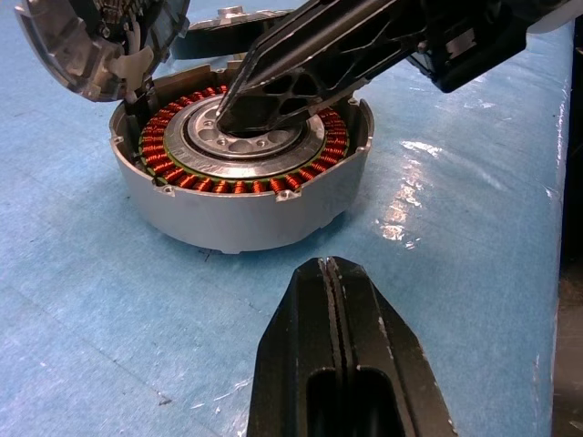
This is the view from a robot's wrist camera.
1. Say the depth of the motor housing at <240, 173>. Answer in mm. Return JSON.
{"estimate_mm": 120}
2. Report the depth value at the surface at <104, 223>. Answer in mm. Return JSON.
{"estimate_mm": 141}
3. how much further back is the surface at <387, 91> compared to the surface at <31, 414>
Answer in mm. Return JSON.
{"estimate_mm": 134}
